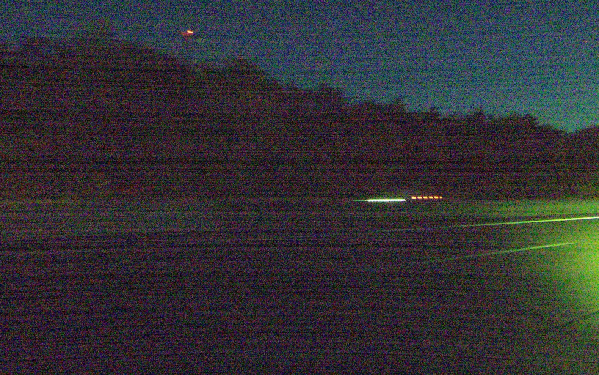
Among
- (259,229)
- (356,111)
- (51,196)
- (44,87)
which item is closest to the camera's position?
(259,229)

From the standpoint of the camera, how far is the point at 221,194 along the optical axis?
34.0 meters

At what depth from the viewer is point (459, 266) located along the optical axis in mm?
7186

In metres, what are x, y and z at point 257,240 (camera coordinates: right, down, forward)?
(-1.07, 1.29, 9.39)

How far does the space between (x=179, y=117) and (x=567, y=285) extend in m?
32.2

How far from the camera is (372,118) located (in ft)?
156

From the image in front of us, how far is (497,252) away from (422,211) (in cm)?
739

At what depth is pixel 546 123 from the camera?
233 ft

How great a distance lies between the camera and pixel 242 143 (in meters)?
34.3

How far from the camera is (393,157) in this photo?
149ft

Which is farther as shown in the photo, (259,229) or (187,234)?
(259,229)

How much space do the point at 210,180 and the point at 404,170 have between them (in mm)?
26307

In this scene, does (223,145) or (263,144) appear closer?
(223,145)

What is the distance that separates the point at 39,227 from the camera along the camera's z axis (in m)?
8.61

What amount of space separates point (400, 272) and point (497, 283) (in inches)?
57.2

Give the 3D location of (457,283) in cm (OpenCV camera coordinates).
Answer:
(245, 143, 593)

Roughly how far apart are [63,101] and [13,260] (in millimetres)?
28524

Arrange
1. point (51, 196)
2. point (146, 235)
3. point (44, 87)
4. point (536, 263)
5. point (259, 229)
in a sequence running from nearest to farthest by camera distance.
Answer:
point (536, 263), point (146, 235), point (259, 229), point (51, 196), point (44, 87)

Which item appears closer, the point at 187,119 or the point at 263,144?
the point at 187,119

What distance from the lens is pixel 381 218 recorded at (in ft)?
48.2

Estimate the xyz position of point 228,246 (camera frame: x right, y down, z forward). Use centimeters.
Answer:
(-164, 130, 850)

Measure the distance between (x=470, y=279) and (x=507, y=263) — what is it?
6.43 ft

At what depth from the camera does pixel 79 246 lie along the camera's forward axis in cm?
793
